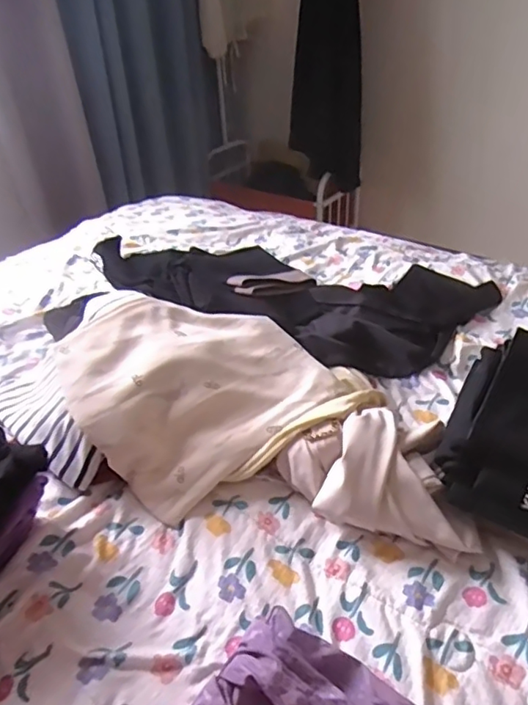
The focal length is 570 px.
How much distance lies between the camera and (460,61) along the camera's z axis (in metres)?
2.016

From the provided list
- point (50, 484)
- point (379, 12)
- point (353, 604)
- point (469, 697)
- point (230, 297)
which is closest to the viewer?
point (469, 697)

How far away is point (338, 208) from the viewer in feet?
7.386

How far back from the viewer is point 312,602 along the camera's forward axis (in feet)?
1.993

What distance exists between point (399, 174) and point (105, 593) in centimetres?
199.4

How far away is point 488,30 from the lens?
1.950 meters

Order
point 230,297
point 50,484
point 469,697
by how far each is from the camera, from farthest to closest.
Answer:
point 230,297, point 50,484, point 469,697

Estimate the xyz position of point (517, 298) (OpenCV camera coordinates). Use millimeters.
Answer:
(470, -99, 1046)

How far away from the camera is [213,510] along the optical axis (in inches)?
27.69

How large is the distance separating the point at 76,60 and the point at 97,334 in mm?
1325

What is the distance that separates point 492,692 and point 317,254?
901 mm

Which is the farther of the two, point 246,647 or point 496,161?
point 496,161

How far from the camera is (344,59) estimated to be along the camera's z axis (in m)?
1.940

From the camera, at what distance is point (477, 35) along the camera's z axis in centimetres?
196.7

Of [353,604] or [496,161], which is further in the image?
[496,161]

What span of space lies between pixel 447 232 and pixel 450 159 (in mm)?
280

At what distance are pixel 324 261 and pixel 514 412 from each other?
2.253 feet

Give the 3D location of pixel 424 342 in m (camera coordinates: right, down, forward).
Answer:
(0.263, -0.017, 0.924)

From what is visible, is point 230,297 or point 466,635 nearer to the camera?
point 466,635

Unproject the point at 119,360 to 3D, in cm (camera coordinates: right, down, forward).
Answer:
(-19.6, 1.1, 76.7)

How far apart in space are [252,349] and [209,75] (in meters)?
1.826

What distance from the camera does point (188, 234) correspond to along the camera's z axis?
4.421 feet

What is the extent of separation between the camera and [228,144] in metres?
2.444
